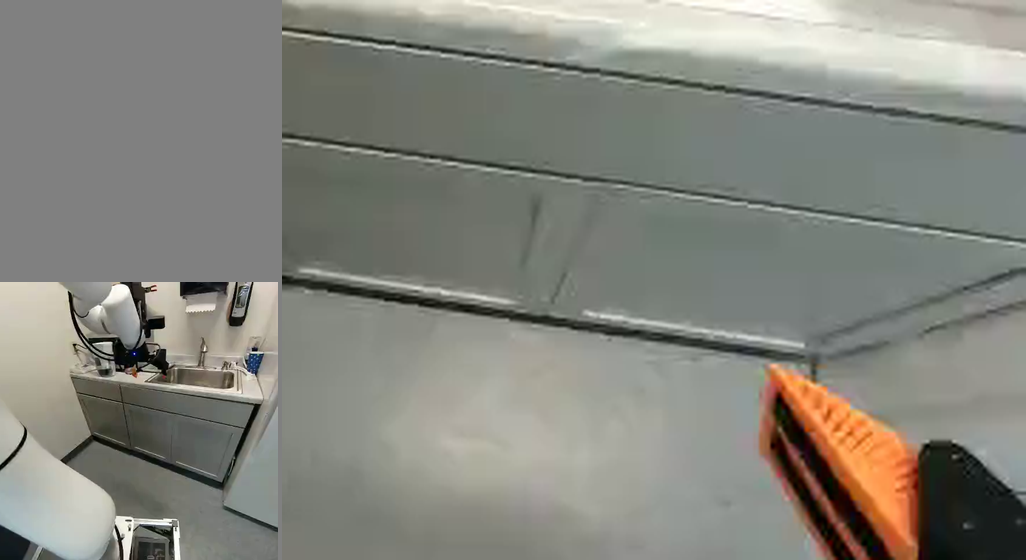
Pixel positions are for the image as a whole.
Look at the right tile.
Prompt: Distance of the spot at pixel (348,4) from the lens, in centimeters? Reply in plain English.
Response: The distance between the lens and the spot at pixel (348,4) is 34.6 cm.

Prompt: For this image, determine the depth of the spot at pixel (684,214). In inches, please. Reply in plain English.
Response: The spot at pixel (684,214) appears at a camera distance of 24.6 in.

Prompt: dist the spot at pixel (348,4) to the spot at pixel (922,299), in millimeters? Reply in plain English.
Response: The distance from the spot at pixel (348,4) to the spot at pixel (922,299) is 691 mm.

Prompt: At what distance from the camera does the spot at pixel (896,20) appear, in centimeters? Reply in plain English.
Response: The z-distance from the camera to the spot at pixel (896,20) is 40.6 cm.

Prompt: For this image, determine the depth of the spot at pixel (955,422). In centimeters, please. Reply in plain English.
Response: The z-distance from the camera to the spot at pixel (955,422) is 94.2 cm.

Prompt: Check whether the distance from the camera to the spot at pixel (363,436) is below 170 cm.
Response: yes

